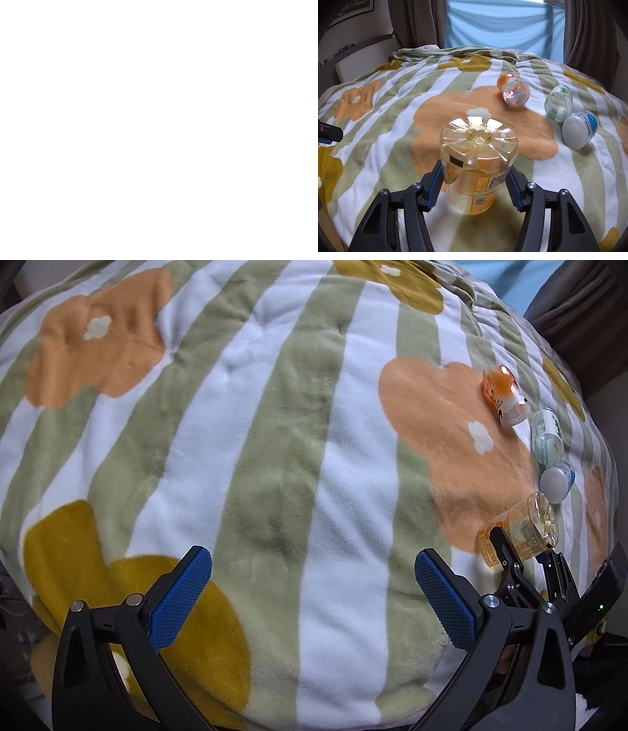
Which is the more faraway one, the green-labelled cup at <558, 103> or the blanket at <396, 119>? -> The blanket.
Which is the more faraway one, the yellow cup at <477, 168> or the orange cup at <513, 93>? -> The orange cup.
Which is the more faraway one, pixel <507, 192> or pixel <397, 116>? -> Pixel <397, 116>.
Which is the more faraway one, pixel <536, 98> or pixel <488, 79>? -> Pixel <488, 79>.
